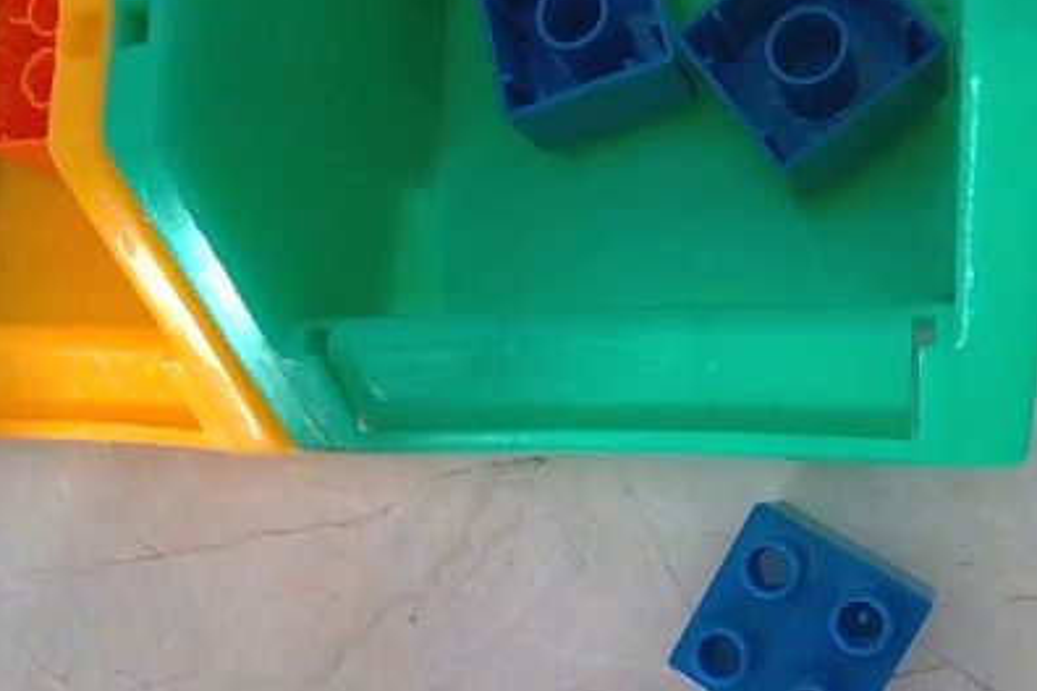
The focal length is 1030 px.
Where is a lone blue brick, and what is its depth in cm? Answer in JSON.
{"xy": [802, 634], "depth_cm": 16.4}
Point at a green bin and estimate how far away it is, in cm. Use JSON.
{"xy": [645, 386], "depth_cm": 15.3}
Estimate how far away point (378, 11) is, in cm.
18.5
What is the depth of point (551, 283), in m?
0.20
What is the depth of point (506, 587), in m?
0.20
